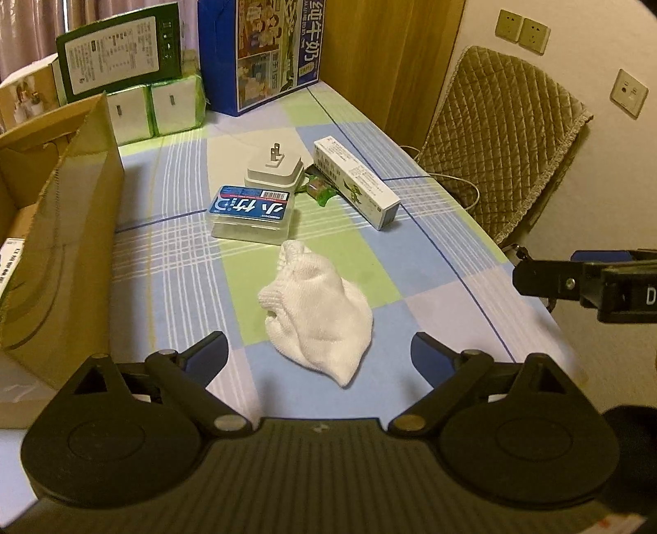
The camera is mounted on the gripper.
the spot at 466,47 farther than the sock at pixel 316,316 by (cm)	45.0
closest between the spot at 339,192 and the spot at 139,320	spot at 139,320
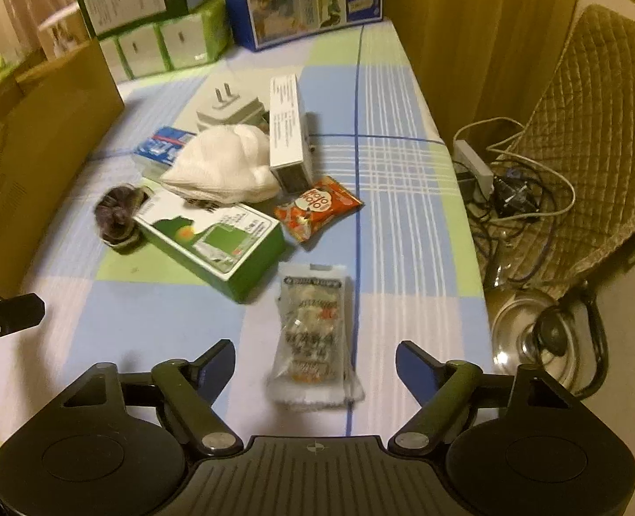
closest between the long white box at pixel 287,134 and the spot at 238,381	spot at 238,381
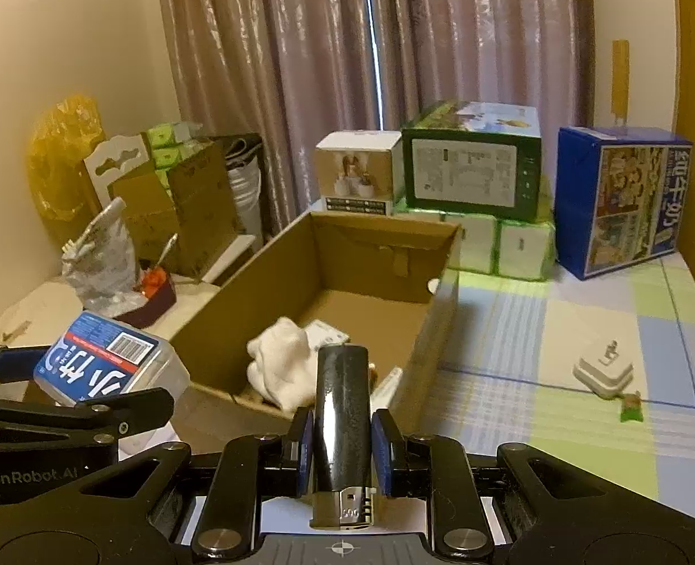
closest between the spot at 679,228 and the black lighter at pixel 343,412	black lighter at pixel 343,412
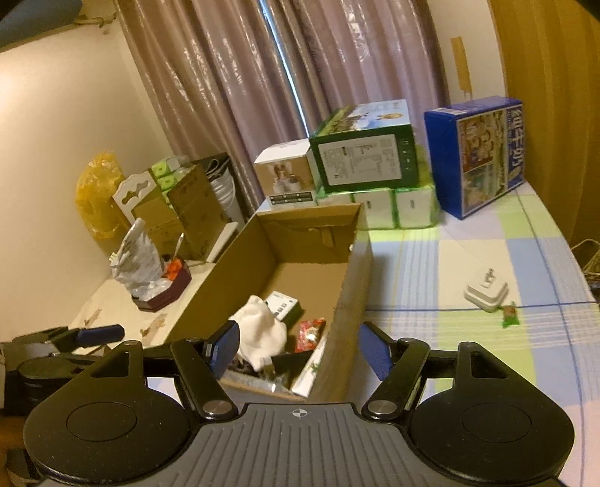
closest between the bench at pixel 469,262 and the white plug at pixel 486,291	white plug
